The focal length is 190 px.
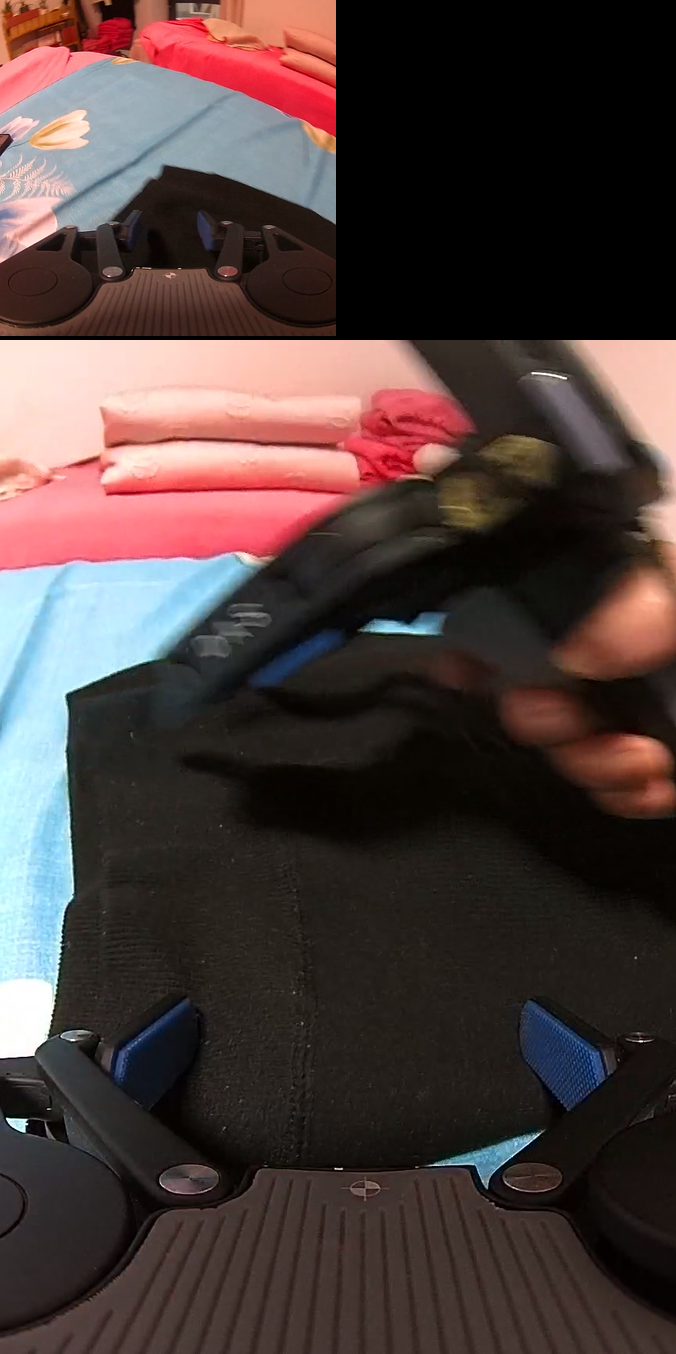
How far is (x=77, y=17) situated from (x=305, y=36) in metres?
1.886

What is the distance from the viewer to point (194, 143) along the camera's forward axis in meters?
0.279

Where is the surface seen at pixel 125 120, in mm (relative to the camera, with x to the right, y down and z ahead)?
(-75, -84, 334)

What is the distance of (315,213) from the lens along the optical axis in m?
0.165

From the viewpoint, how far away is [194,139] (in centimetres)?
28.5

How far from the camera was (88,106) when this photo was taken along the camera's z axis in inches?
14.86

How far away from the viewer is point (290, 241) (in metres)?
0.071

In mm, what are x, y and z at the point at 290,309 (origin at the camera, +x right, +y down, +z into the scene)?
(32, 38, 34)

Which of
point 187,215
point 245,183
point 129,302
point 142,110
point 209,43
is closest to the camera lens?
point 129,302

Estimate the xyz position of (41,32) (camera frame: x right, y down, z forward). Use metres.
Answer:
(-1.141, -1.226, 1.169)

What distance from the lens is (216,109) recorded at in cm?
33.5

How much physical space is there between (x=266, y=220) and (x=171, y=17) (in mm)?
2261

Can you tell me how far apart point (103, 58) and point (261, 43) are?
2.961ft

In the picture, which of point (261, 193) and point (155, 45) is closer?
point (261, 193)

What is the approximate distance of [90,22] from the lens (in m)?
1.537

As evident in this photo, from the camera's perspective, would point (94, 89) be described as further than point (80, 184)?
Yes

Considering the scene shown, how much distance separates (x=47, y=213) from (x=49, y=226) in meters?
0.016

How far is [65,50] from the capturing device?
0.610 m

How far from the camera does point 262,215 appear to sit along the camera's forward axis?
6.22 inches

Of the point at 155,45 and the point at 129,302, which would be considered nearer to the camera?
the point at 129,302

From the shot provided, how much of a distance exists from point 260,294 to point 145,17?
225.6 cm

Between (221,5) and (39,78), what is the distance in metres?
1.420

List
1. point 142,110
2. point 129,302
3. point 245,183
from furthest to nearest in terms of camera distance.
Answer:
point 142,110, point 245,183, point 129,302
